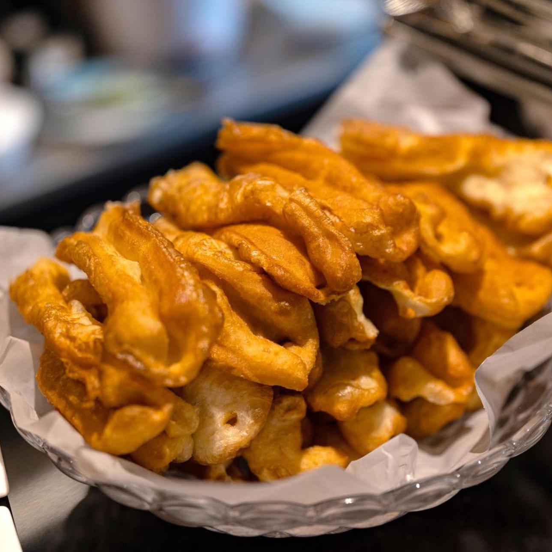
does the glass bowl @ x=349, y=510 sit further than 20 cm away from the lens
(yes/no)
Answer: Yes.
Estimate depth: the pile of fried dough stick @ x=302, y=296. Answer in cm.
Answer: ~44.6 cm.
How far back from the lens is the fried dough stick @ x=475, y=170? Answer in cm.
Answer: ~53.4 cm.
